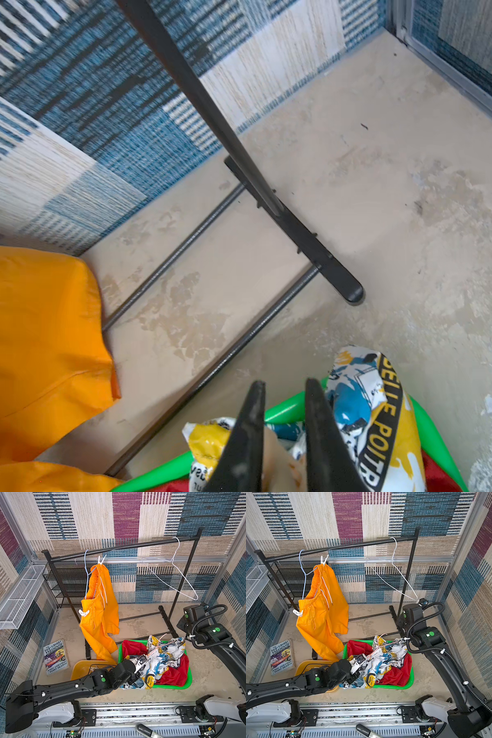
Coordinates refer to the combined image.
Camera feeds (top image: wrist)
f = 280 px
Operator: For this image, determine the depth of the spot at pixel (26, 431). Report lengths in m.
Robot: 0.427 metres
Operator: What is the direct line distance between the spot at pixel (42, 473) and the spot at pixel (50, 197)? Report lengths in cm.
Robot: 37.9 centimetres
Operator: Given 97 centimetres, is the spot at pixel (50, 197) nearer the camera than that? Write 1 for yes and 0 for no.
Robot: 1
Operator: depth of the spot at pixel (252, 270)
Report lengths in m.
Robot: 0.424 metres
